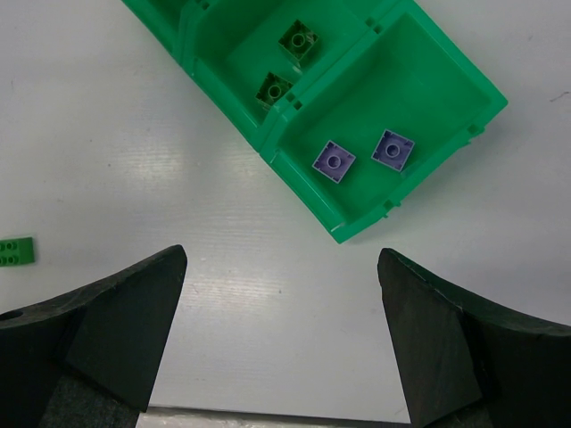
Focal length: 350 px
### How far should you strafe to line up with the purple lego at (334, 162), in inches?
To be in line with the purple lego at (334, 162), the fingertips should slide 1.8 in to the right.

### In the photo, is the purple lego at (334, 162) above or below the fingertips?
The purple lego at (334, 162) appears above the fingertips in the photo.

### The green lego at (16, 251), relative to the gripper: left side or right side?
To grasp the green lego at (16, 251), the jaws have to slide left.

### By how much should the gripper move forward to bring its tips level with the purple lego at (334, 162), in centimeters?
The fingertips would draw level with the purple lego at (334, 162) after a forward move of 18.0 cm.

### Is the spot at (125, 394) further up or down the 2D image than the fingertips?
In the 2D image, the spot at (125, 394) appears further down.

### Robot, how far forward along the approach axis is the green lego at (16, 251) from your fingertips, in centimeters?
To be level with the green lego at (16, 251), the gripper must still advance 14.1 cm.

